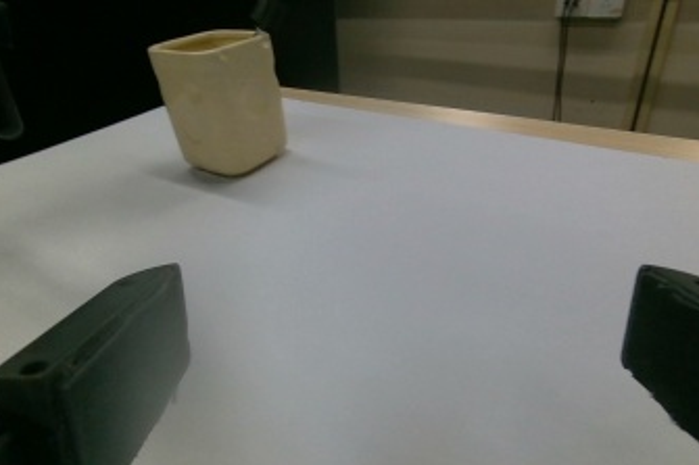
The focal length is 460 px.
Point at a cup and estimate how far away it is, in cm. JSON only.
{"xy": [213, 65], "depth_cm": 34.8}
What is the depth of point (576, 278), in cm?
25.4
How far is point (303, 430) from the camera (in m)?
0.192
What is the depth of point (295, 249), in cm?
30.6
